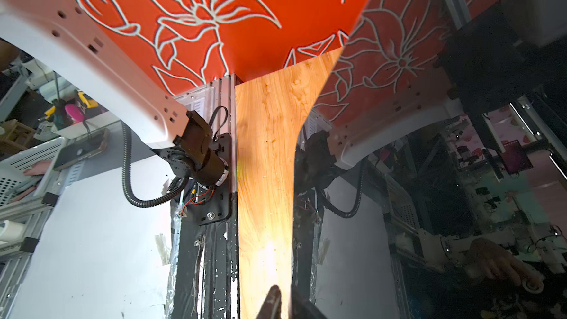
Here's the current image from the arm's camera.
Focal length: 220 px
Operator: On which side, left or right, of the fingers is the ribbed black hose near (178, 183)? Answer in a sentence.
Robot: Aligning the TCP with the ribbed black hose near (178, 183) requires a shift to the left.
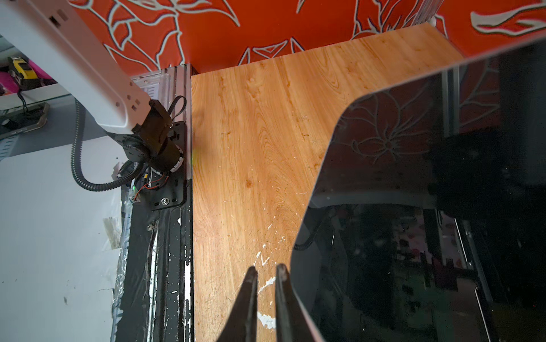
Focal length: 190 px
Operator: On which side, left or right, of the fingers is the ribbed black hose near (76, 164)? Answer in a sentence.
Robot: Aligning the TCP with the ribbed black hose near (76, 164) requires a shift to the left.
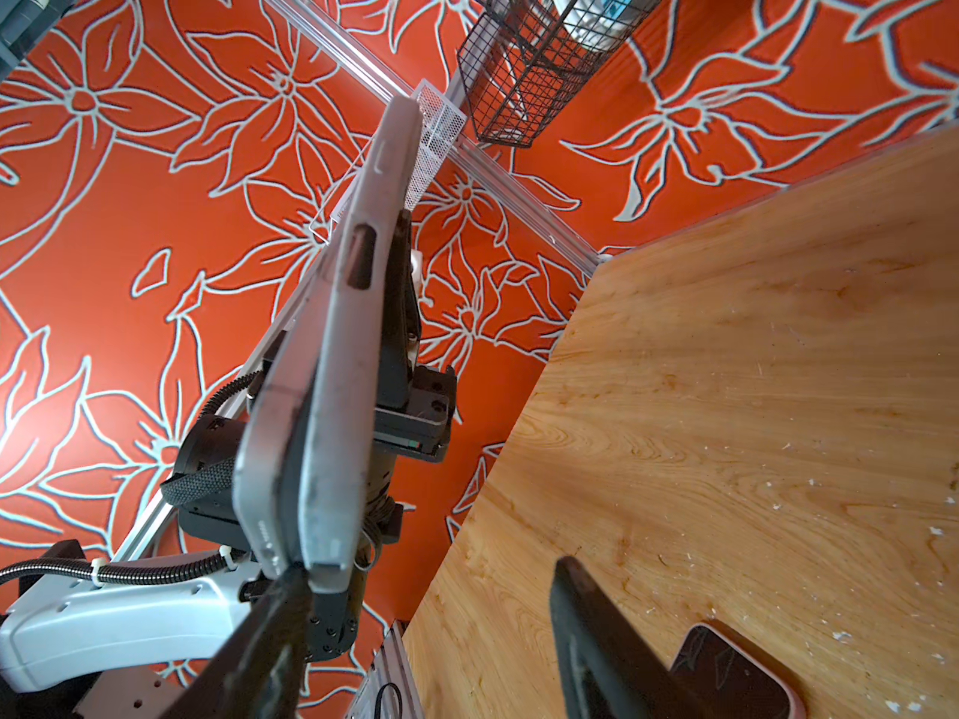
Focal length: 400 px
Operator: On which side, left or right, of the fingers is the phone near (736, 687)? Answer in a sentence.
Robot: Aligning the TCP with the phone near (736, 687) requires a shift to the right.
